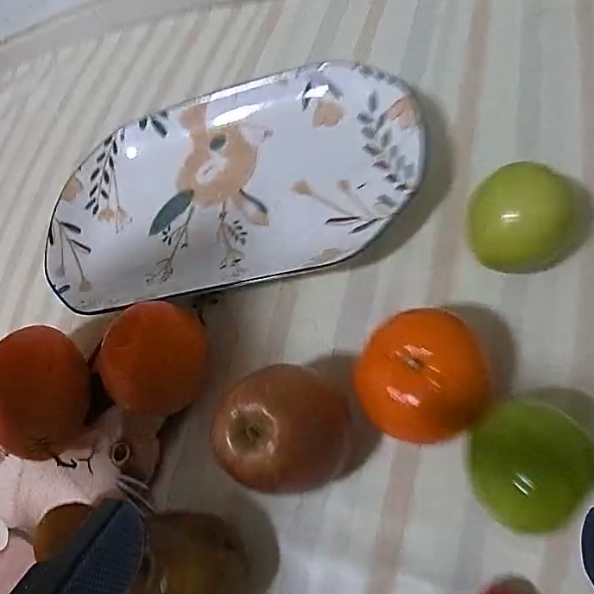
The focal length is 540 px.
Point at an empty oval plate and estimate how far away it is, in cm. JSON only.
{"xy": [235, 189], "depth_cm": 32.8}
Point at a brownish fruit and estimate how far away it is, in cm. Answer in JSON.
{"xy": [192, 569], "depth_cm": 22.1}
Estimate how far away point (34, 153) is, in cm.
42.6
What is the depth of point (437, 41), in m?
0.34
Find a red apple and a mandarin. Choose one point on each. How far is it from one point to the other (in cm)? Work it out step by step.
Red apple: at (278, 426), depth: about 22.1 cm
Mandarin: at (420, 375), depth: about 22.6 cm
Difference across the image: about 6.3 cm
Depth difference = 22.6 - 22.1 = 0.5 cm
Straight-line distance = sqrt(difference across the image^2 + depth difference^2) = sqrt(6.3^2 + 0.5^2) = 6.3 cm
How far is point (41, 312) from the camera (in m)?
0.36
